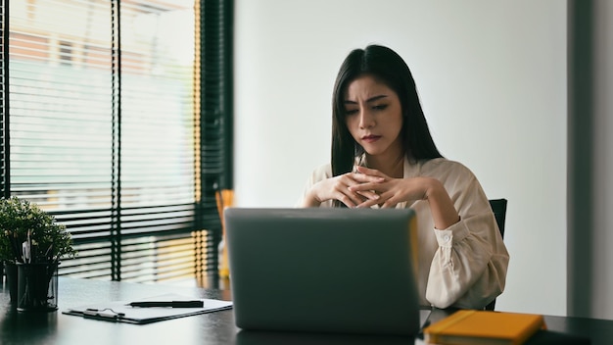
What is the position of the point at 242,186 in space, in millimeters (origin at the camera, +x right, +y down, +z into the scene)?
(-367, 81, 4320)

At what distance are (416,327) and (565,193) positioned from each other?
194cm

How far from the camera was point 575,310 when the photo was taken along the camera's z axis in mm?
3297

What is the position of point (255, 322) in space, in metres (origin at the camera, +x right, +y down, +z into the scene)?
(-0.11, 0.32, 1.60)

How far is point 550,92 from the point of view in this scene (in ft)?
10.7

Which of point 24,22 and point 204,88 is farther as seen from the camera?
point 204,88

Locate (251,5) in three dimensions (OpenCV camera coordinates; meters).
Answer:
(-0.31, -0.94, 4.27)

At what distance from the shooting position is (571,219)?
3279 millimetres

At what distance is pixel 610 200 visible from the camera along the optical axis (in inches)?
123

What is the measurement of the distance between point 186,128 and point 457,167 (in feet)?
6.74

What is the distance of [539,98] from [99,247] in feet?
6.94

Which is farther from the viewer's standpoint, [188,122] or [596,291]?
[188,122]

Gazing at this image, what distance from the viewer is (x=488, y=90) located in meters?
3.43

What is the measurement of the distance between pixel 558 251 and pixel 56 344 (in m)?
2.36

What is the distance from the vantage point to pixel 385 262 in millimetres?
1481

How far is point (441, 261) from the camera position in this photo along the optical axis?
7.00ft

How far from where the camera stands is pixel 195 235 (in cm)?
420

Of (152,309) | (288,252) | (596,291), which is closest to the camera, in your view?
(288,252)

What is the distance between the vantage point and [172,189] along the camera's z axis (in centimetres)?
405

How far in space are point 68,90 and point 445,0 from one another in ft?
5.86

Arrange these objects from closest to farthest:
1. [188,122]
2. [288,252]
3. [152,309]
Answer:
[288,252] < [152,309] < [188,122]

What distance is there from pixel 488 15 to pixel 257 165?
1.54m
